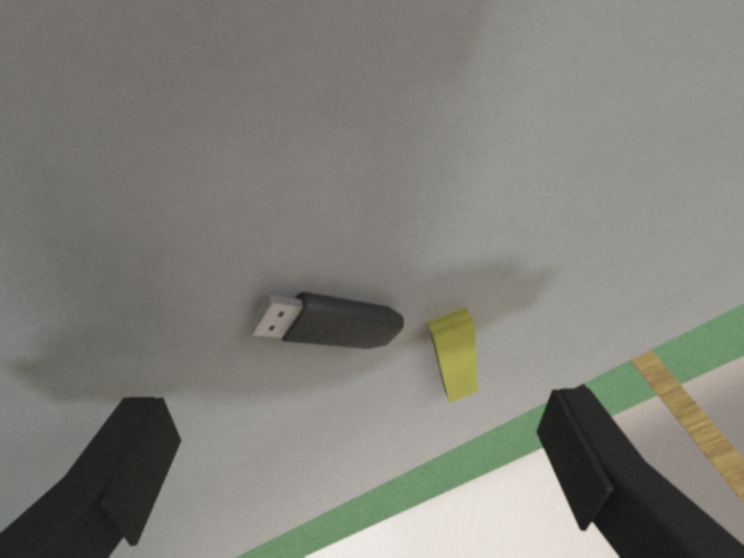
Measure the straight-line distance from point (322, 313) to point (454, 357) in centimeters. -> 6.8
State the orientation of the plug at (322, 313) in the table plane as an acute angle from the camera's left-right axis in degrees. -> 33
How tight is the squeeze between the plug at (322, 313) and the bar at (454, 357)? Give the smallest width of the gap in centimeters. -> 1.6
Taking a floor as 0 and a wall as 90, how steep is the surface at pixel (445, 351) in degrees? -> 0
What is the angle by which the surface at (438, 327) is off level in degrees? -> 90
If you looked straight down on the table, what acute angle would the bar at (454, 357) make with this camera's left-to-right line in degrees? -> 76
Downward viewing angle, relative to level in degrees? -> 38
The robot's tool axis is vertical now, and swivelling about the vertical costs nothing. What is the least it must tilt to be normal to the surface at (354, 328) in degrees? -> 1
